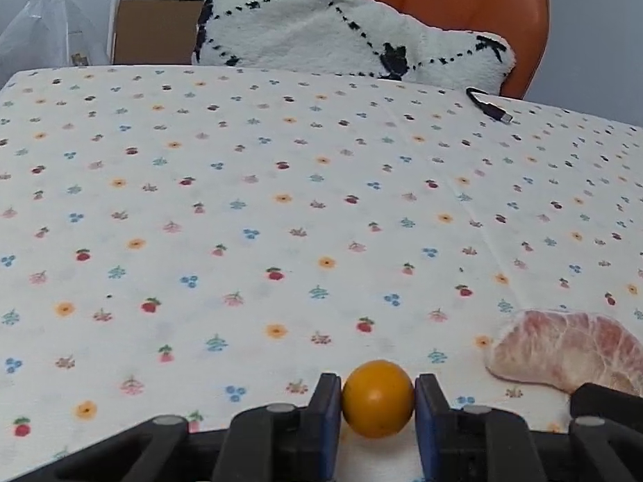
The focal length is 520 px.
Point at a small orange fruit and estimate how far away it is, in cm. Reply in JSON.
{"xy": [376, 390], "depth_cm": 14.8}
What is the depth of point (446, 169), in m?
0.325
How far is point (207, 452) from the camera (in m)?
0.094
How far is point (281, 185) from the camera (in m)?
0.273
